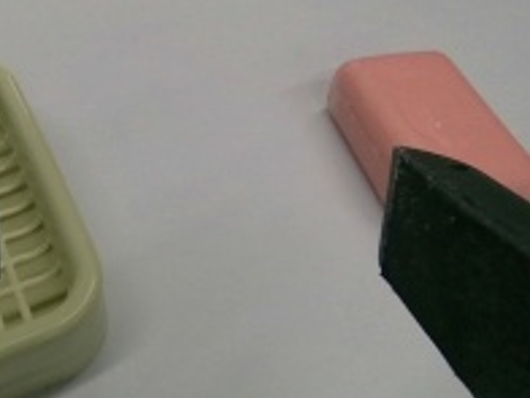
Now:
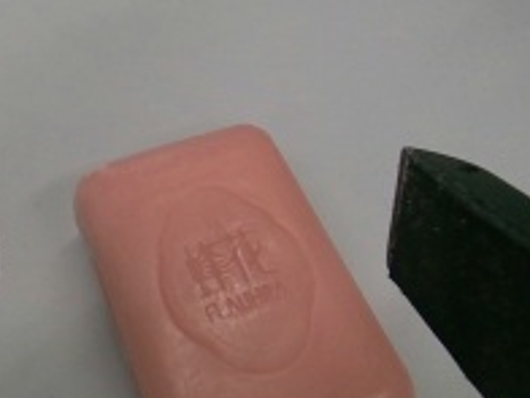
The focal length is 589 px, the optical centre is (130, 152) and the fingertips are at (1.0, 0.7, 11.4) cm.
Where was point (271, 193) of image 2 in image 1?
[453, 85]
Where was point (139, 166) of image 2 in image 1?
[377, 62]
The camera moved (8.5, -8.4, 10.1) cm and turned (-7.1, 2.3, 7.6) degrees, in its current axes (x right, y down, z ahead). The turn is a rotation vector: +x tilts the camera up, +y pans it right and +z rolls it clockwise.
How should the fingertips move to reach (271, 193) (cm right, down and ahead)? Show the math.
Match in image 1: (453, 85)
Lens distortion: small
Corrected for the turn = (453, 85) rotated by (7.1, -2.3, -7.6) degrees = (414, -29)
Shift in y = -29 - 193 = -222 px
Pixels from centre = -29 - 152 = -181 px
Depth = (focal length · move down - pixels from centre · move ahead) / shift = (589 · (-8.4) - (-181) · 10.1) / (-222) = (-4947.6 - (-1828.1)) / (-222) = -3119.5 / (-222) = 14.1 cm
Right of the camera = (x - centre x) · depth / focal length = (271 - 130) · 14.1 / 589 = 3.4 cm
Down from the camera = (y - centre y) · depth / focal length = (193 - 152) · 14.1 / 589 = 1.0 cm
From the fingertips = (right, down, depth) - fingertips = (3.4, 1.0, 14.1) - (1.0, 0.7, 11.4) = (2.4, 0.3, 2.7) cm
Would closing now pinch that exact spot? no
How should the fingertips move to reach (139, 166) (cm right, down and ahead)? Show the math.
Match in image 1: (377, 62)
Lens distortion: small
Corrected for the turn = (377, 62) rotated by (7.1, -2.3, -7.6) degrees = (338, -44)
Shift in y = -44 - 166 = -210 px
Pixels from centre = -44 - 152 = -196 px
Depth = (focal length · move down - pixels from centre · move ahead) / shift = (589 · (-8.4) - (-196) · 10.1) / (-210) = (-4947.6 - (-1979.6)) / (-210) = -2968 / (-210) = 14.1 cm
Right of the camera = (x - centre x) · depth / focal length = (139 - 130) · 14.1 / 589 = 0.2 cm
Down from the camera = (y - centre y) · depth / focal length = (166 - 152) · 14.1 / 589 = 0.3 cm
From the fingertips = (right, down, depth) - fingertips = (0.2, 0.3, 14.1) - (1.0, 0.7, 11.4) = (-0.8, -0.4, 2.7) cm
Would closing now pinch that exact spot? no
